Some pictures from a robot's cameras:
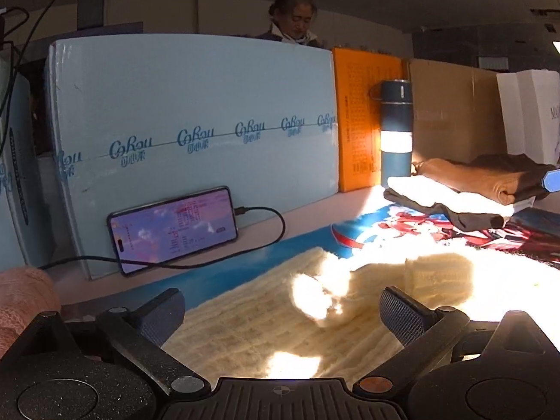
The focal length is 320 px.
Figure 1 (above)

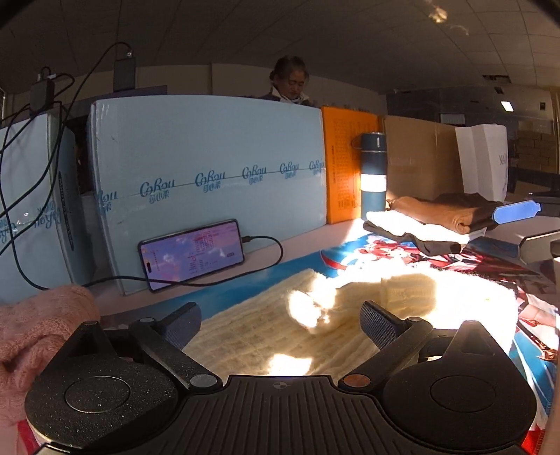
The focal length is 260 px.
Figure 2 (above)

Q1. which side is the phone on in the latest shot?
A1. left

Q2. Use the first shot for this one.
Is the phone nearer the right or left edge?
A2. left

